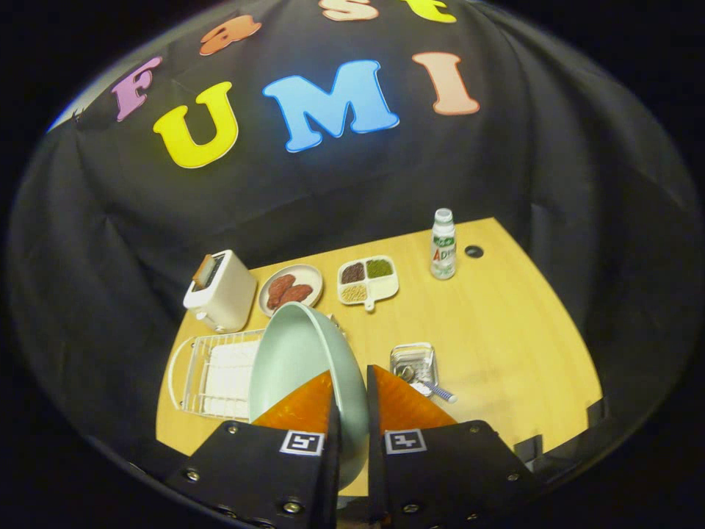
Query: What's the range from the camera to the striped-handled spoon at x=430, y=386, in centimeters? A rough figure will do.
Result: ~34 centimeters
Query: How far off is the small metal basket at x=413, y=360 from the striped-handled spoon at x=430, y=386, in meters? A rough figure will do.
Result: ~0.07 meters
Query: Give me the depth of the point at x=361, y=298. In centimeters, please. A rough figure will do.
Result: ~57 centimeters
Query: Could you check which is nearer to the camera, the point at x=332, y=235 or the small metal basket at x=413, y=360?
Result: the small metal basket at x=413, y=360
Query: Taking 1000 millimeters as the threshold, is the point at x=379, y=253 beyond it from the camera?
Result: no
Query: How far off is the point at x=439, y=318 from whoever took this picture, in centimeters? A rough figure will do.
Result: ~48 centimeters
